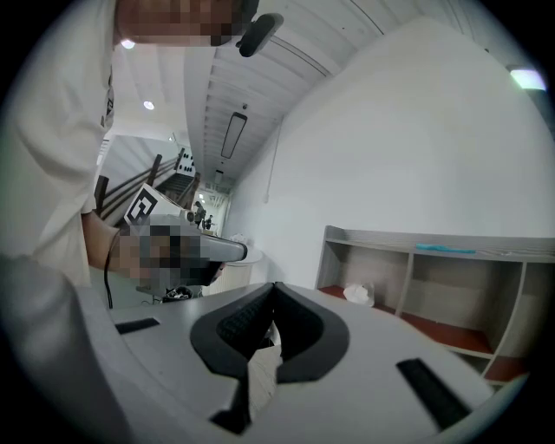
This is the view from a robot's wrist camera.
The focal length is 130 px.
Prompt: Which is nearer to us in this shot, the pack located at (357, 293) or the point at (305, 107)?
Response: the pack located at (357, 293)

